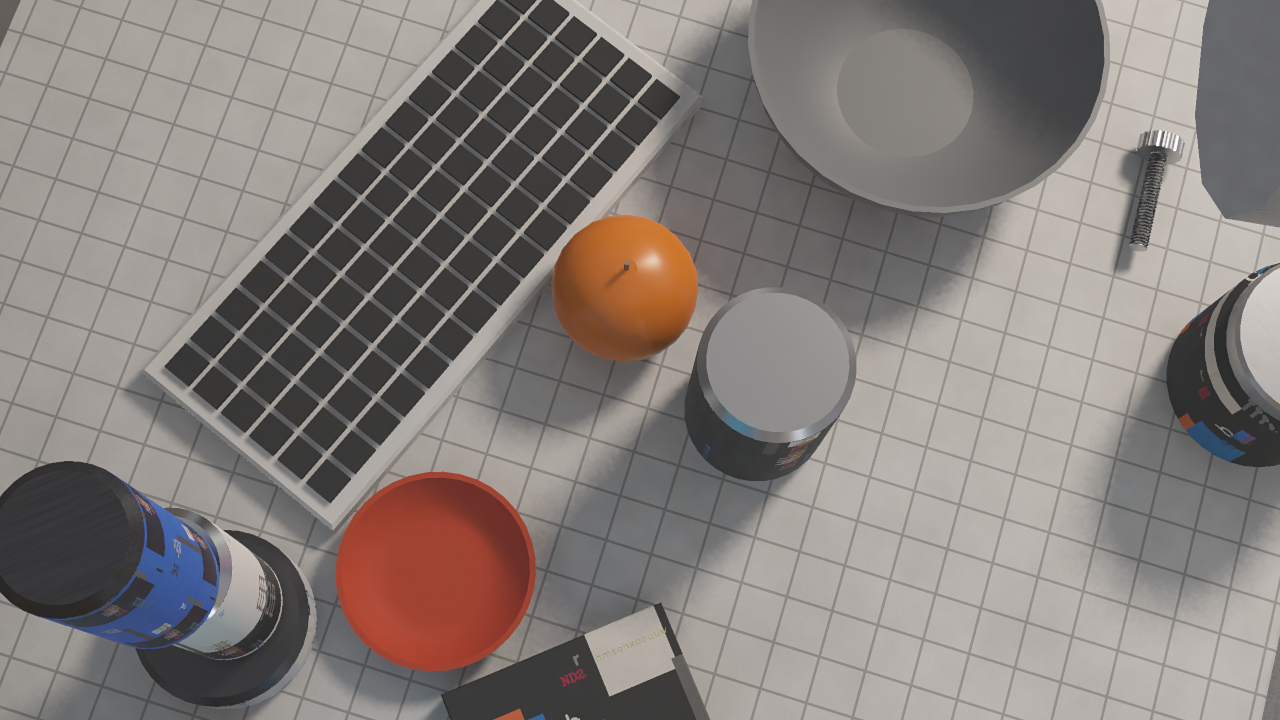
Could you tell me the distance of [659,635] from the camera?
33.63 inches

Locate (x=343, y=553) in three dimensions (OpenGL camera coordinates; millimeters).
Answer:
(-147, -96, -866)

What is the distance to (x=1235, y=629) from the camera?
35.04 inches

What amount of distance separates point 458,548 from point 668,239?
188 mm

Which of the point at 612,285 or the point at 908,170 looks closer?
the point at 612,285

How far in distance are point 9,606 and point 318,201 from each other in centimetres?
25.6

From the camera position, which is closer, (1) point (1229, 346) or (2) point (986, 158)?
(1) point (1229, 346)

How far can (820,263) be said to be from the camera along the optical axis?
930 millimetres

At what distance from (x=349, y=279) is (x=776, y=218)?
22.8cm

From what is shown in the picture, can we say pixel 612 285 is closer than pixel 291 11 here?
Yes

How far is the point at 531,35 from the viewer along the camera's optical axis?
938mm

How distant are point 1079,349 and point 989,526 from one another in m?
0.108

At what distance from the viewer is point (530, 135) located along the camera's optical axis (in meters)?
0.924

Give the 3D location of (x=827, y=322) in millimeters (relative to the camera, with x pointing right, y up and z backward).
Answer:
(87, 17, -808)

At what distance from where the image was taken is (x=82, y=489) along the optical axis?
58.4 centimetres

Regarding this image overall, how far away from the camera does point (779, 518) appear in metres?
0.896

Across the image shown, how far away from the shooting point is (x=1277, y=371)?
82.3 cm
